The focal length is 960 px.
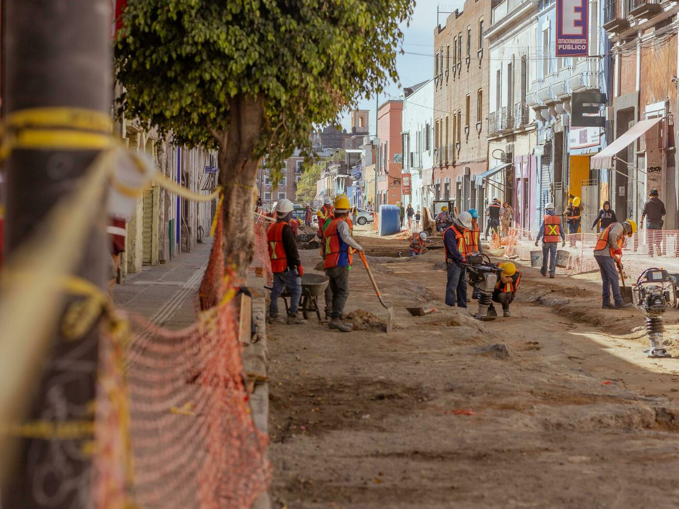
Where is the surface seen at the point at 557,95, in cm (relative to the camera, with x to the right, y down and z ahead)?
(770, -562, 3365)

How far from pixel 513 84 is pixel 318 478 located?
37.9 m

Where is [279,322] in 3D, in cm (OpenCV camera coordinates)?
(-85, 96, 1345)

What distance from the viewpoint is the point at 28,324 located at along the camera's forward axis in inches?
78.2

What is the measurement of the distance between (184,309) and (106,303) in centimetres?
1123

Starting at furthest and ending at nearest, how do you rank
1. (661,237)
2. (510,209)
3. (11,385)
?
(510,209) > (661,237) > (11,385)

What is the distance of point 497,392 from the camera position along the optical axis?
8.55 metres

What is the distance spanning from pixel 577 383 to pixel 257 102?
4.83m

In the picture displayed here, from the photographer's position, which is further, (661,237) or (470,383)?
(661,237)

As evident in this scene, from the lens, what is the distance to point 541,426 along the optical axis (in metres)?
7.36

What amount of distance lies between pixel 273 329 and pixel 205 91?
3.54 meters

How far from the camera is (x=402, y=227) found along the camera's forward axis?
195 ft

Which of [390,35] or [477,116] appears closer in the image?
[390,35]

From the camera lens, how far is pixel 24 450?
82.6 inches

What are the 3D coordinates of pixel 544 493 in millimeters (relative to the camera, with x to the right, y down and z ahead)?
(1180, 1376, 5500)

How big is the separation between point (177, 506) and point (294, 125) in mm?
7315

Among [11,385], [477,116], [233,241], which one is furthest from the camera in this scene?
[477,116]

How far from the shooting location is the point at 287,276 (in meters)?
12.9

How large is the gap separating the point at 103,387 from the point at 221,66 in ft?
27.3

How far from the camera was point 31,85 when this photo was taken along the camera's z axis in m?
2.14

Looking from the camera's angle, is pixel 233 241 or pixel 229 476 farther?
pixel 233 241

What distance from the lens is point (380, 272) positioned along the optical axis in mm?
24769

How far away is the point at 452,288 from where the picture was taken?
16.2 m
